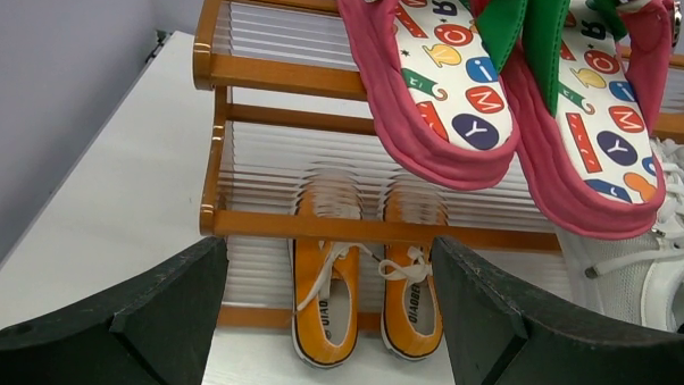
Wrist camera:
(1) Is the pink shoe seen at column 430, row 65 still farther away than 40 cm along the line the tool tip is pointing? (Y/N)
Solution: N
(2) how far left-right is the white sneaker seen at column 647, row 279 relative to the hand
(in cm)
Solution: For the white sneaker seen at column 647, row 279: 21.3 cm to the right.
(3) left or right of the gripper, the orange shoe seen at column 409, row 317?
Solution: Right!
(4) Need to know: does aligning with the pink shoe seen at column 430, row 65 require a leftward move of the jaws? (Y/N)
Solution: N
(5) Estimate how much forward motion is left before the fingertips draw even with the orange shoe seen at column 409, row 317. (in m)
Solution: 0.108 m forward.
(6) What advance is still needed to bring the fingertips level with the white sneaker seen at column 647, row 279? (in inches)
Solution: 2.5 in.
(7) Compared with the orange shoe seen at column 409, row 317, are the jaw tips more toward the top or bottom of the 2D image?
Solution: The jaw tips are closer to the top edge than the orange shoe seen at column 409, row 317.
